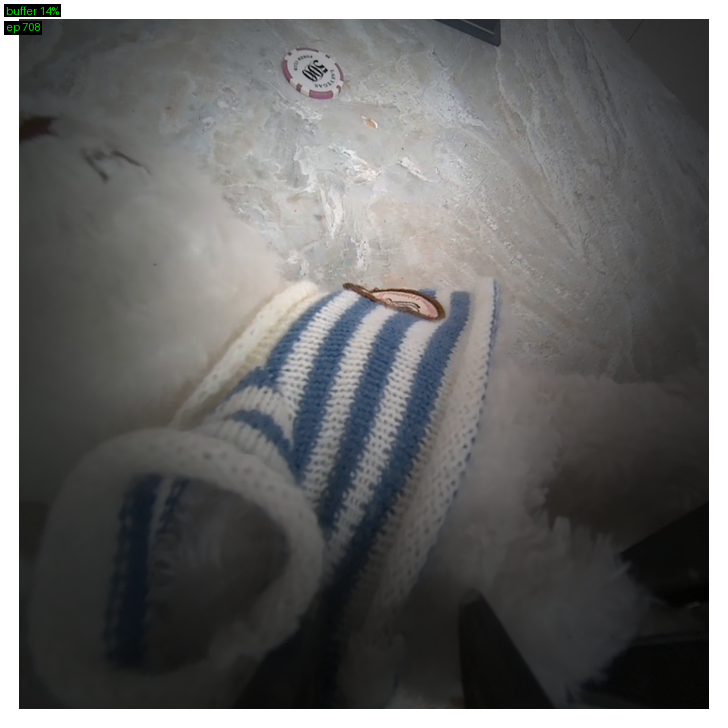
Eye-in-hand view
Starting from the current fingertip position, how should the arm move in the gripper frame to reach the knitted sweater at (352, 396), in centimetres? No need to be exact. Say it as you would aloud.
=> one centimetre to the left; four centimetres up; three centimetres forward
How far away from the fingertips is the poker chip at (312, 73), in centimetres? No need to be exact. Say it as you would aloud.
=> thirty-one centimetres
